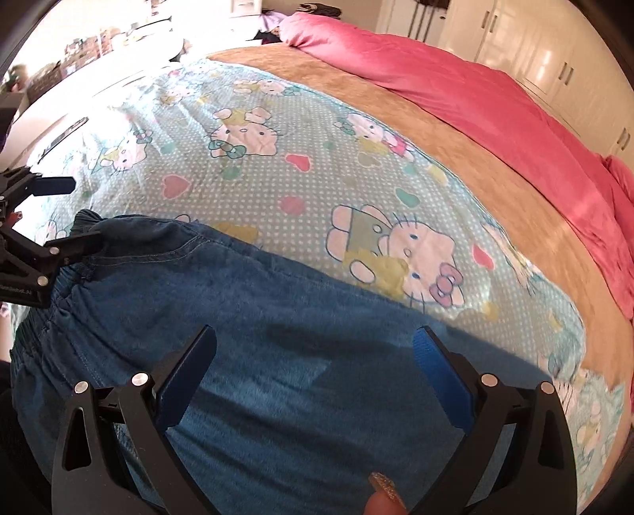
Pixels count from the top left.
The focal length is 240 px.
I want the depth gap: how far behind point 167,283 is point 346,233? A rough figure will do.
6 cm
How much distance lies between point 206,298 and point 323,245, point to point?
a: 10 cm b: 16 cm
a
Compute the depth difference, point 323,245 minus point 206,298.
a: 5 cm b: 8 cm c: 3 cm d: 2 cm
a
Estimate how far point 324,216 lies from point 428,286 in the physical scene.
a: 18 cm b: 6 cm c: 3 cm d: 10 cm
d
